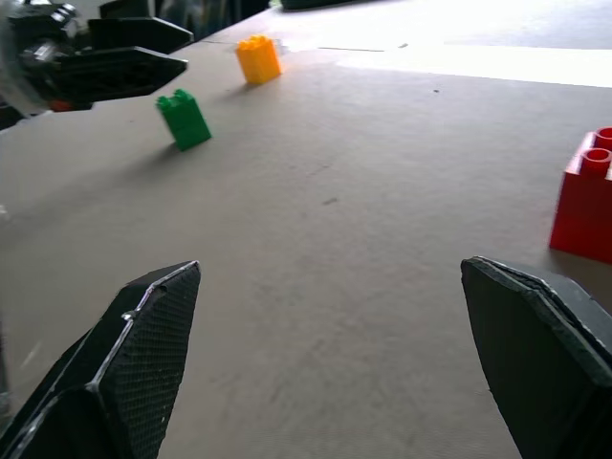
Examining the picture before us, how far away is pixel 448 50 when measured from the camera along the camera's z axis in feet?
1.118

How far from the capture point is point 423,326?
147 mm

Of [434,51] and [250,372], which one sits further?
[434,51]

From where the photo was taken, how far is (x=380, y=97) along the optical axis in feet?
1.004

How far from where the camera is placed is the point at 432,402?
0.409 ft

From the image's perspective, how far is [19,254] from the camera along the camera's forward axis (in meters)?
0.268

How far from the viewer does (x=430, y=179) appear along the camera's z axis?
21.2 cm

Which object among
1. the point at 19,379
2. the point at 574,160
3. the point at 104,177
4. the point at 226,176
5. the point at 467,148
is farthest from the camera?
the point at 104,177

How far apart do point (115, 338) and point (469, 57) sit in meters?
0.347

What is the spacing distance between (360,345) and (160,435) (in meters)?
0.090

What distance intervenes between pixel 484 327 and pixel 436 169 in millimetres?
146

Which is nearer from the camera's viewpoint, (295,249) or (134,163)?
(295,249)

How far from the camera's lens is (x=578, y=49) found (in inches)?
10.90

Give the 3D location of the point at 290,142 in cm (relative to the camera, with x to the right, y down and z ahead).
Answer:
(-0.7, -6.6, 28.9)

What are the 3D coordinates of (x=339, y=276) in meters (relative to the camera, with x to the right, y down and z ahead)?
(0.019, 0.022, 0.177)

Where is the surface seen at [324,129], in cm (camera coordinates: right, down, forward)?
(1.9, -7.6, 29.0)

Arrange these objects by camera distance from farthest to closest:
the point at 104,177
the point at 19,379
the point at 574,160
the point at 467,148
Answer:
1. the point at 104,177
2. the point at 467,148
3. the point at 19,379
4. the point at 574,160

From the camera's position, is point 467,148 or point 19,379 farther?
point 467,148

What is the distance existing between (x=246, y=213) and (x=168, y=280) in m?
0.153

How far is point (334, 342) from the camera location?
15.2 centimetres

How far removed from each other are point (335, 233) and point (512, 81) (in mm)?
185

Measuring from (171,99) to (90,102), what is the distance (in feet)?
0.242

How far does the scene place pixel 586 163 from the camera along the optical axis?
0.430ft
